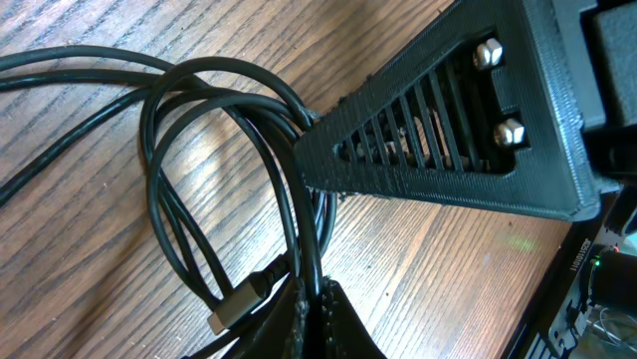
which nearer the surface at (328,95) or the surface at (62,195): The surface at (62,195)
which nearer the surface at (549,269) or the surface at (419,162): The surface at (419,162)
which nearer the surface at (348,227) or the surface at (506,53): The surface at (506,53)
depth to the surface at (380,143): 99 mm
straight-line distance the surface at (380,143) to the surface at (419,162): 13 mm
